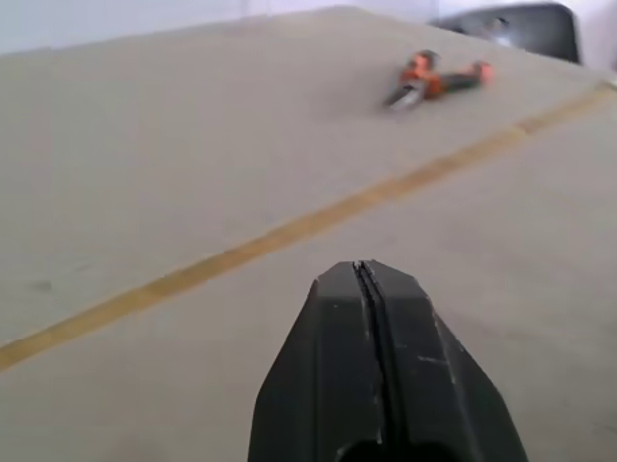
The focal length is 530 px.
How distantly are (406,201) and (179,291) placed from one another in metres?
0.14

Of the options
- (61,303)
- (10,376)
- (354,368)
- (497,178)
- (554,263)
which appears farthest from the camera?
(497,178)

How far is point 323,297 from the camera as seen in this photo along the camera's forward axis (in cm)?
8.1

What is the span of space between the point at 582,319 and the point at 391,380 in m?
0.20

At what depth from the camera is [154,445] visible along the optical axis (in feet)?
0.55

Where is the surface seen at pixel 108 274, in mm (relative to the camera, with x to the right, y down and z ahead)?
(-91, 20, 241)

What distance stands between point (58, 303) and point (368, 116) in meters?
0.28

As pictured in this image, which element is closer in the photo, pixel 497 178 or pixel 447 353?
pixel 447 353

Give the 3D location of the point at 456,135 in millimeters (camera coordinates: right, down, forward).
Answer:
(110, -71, 396)

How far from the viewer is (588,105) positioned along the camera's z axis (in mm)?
469

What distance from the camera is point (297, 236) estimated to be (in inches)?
10.80

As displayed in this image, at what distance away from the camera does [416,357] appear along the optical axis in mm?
68

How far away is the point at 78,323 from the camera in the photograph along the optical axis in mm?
214

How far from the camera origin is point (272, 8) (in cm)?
68.9

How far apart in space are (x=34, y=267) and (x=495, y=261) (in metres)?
0.22

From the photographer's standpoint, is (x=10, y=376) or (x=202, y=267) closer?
(x=10, y=376)

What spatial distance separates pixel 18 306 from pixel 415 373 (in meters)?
0.21

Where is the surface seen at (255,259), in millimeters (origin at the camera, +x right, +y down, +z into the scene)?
(-25, 14, 256)

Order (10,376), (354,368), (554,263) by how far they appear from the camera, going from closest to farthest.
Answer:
(354,368) → (10,376) → (554,263)

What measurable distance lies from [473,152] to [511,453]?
334 mm

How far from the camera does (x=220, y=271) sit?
0.809 ft

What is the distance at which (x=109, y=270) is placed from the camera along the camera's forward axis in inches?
9.59

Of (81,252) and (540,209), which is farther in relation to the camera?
(540,209)
